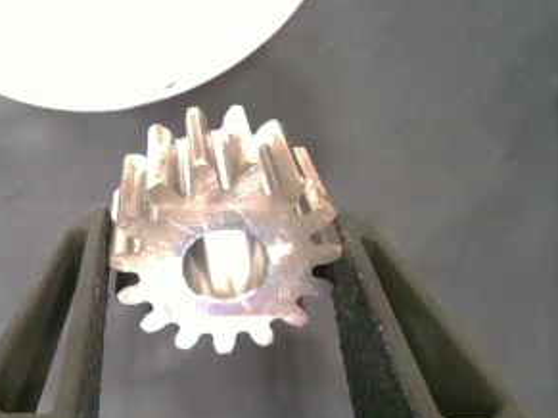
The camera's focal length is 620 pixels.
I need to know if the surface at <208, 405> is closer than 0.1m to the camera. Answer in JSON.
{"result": false}
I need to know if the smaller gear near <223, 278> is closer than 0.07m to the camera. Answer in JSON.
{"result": false}
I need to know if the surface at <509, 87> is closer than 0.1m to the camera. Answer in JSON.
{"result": false}
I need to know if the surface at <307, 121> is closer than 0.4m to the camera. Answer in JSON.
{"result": true}
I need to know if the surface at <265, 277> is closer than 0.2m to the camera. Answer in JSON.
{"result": true}
